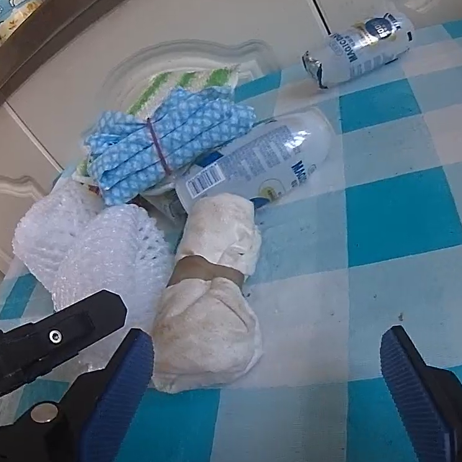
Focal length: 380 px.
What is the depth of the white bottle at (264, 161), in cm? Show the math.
Real size ≈ 9.7 cm
Edge pixels: (185, 208), (329, 124)
Size in pixels = √((329 − 185)² + (208 − 124)²) = 167 px
Depth = focal length × real size / size in pixels = 380 × 9.7 / 167 = 22.1 cm
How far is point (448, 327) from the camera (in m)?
0.14
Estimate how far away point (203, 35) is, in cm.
36.0
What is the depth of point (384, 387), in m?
0.13
